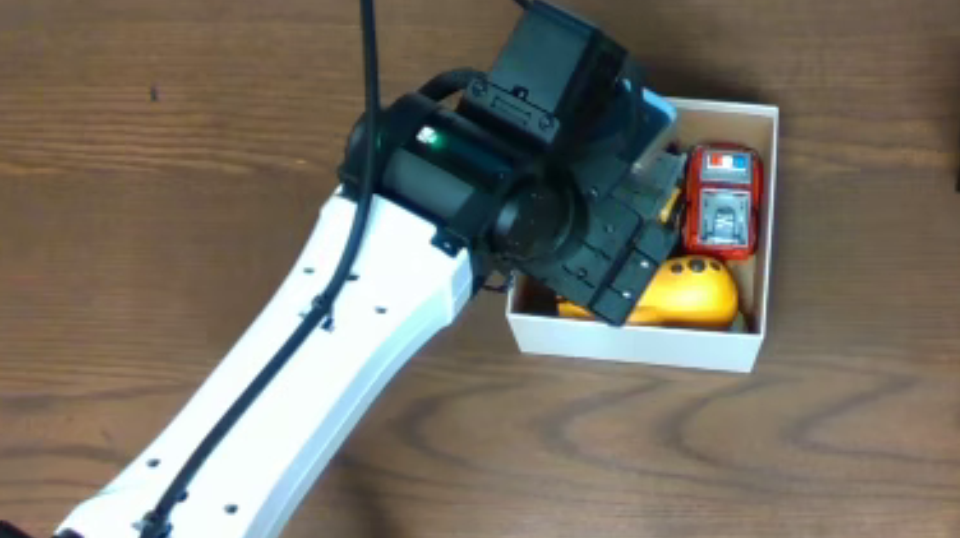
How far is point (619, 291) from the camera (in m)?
0.68
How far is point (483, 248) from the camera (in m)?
0.50
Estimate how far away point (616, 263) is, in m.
0.66
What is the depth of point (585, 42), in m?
0.55
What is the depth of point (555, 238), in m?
0.62
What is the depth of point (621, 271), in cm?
67.9
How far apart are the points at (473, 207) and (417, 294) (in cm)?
4.4
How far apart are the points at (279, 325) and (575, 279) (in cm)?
23.7
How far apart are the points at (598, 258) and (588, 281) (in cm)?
1.4
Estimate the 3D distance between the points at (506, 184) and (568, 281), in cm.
18.2
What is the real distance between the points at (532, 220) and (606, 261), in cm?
14.0
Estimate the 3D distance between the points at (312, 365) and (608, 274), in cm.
24.3
